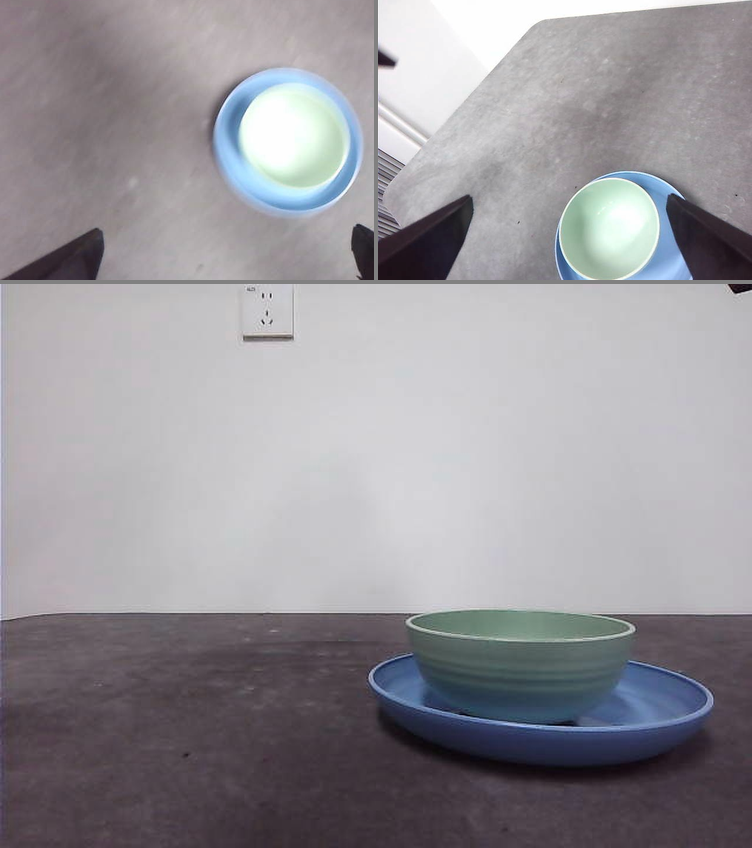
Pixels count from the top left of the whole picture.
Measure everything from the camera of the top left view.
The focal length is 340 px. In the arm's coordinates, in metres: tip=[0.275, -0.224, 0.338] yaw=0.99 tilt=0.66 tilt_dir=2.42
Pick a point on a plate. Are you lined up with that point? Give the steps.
Plate: pixel (228, 155)
Spot straight below the gripper: (203, 252)
Offset right in the image: about 0.031 m
Offset up in the image: about 0.123 m
Image right, in the arm's axes = (cos(yaw), sin(yaw)) = (cos(0.99), sin(0.99)) = (0.549, 0.836)
Image up, in the arm's axes = (-sin(yaw), cos(yaw)) = (-0.836, 0.549)
Move = offset right * image right + offset up * image up = 0.031 * (0.549, 0.836) + 0.123 * (-0.836, 0.549) = (-0.086, 0.093) m
Goal = tip + move = (0.275, -0.224) + (-0.086, 0.093) = (0.189, -0.131) m
Length of the move = sqrt((-0.086)^2 + 0.093^2) = 0.127 m
Lined up (within 0.02 m)? 0.127 >= 0.02, so no
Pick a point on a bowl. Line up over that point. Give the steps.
Bowl: pixel (294, 135)
Spot straight below the gripper: (203, 252)
Offset right in the image: about 0.123 m
Offset up in the image: about 0.156 m
Image right, in the arm's axes = (cos(yaw), sin(yaw)) = (cos(0.99), sin(0.99)) = (0.549, 0.836)
Image up, in the arm's axes = (-sin(yaw), cos(yaw)) = (-0.836, 0.549)
Move = offset right * image right + offset up * image up = 0.123 * (0.549, 0.836) + 0.156 * (-0.836, 0.549) = (-0.063, 0.188) m
Goal = tip + move = (0.275, -0.224) + (-0.063, 0.188) = (0.212, -0.036) m
Length of the move = sqrt((-0.063)^2 + 0.188^2) = 0.198 m
Lined up already (within 0.02 m)? 0.198 >= 0.02, so no
